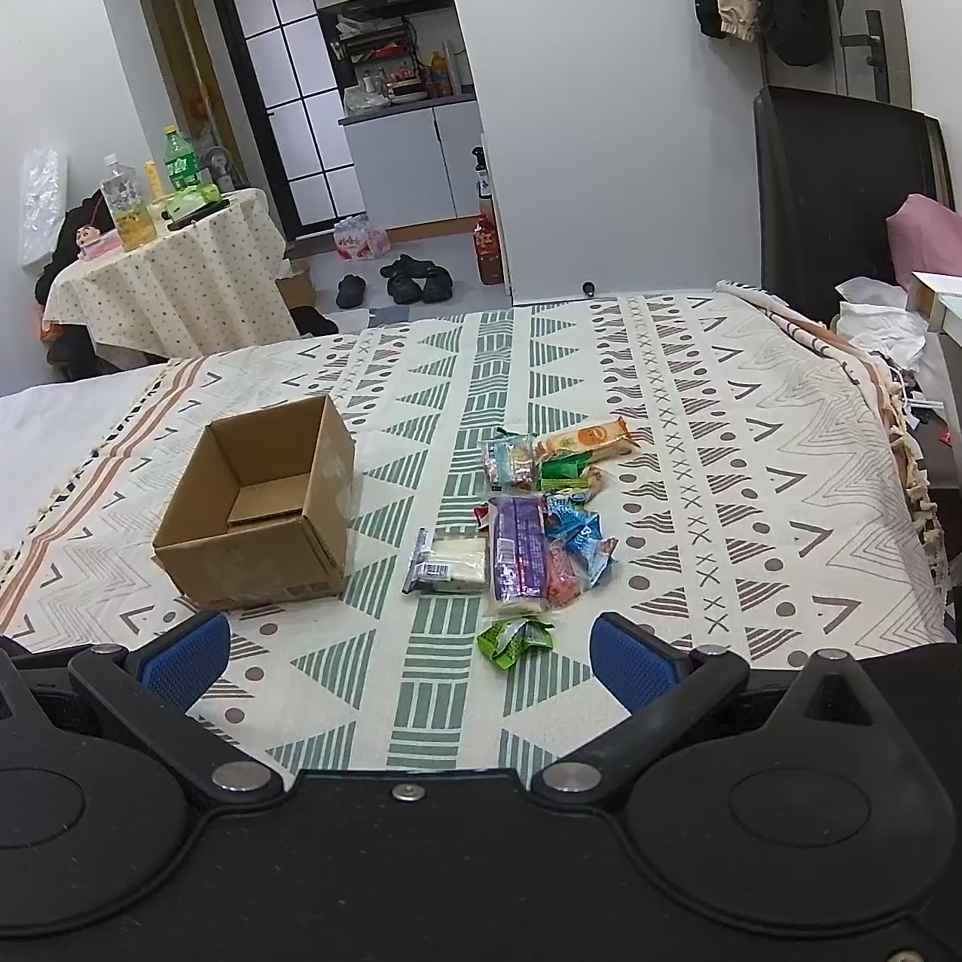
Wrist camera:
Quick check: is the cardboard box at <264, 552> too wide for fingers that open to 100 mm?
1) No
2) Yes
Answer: 2)
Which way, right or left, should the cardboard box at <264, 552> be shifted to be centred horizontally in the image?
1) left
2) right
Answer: 2)
